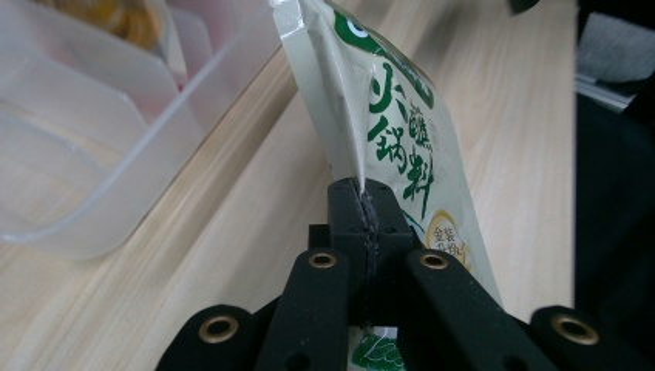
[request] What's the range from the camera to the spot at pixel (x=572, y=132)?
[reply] 23.0 centimetres
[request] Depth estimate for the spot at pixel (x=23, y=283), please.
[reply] 15.4 centimetres
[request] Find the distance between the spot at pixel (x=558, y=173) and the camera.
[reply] 21.2 centimetres
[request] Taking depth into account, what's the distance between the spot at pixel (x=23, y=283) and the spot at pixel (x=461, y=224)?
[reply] 20.4 centimetres
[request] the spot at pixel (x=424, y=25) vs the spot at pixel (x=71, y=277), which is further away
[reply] the spot at pixel (x=424, y=25)
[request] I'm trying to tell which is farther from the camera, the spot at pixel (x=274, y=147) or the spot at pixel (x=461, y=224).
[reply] the spot at pixel (x=274, y=147)
